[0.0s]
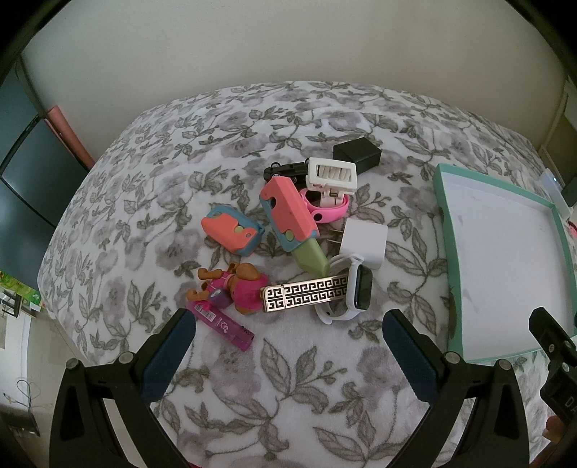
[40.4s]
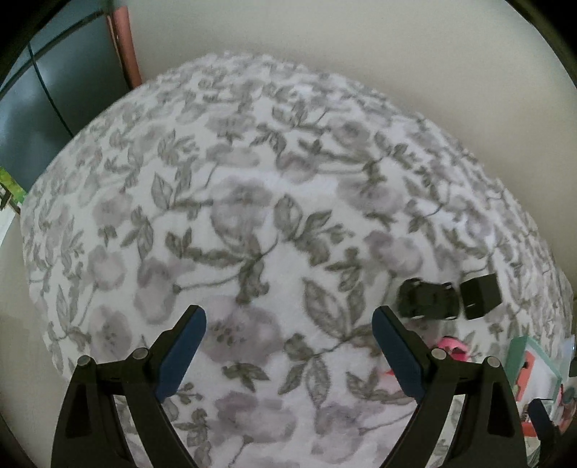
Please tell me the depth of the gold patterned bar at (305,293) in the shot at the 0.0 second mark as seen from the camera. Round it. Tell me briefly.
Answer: 17 cm from the camera.
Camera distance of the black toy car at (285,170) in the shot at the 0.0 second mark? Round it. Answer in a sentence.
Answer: The depth is 25 cm.
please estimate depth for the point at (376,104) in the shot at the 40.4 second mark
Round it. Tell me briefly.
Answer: Roughly 31 cm from the viewpoint.
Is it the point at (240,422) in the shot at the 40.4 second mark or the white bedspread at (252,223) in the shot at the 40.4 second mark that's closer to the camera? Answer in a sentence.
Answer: The point at (240,422) in the shot at the 40.4 second mark is the nearer one.
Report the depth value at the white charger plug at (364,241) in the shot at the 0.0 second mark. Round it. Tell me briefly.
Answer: 19 cm from the camera.
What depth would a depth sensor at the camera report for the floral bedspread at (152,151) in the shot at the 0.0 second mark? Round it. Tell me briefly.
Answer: Depth: 39 cm.
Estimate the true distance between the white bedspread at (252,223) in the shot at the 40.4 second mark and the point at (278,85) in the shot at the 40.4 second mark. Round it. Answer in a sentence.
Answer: They're about 29 cm apart.
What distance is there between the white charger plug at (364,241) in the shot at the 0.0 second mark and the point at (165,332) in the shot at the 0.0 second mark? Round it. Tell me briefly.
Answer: Somewhere around 17 cm.
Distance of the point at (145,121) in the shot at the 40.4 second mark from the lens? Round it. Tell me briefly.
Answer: Roughly 28 cm.
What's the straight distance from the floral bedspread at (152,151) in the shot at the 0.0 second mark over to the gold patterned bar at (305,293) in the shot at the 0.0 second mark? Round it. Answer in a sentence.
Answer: My estimate is 46 cm.
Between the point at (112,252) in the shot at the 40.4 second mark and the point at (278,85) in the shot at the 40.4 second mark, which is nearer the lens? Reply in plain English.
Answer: The point at (112,252) in the shot at the 40.4 second mark, by the look of it.
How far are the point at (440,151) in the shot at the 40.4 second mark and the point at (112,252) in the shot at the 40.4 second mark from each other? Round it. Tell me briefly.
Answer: Best guess: 48 cm.
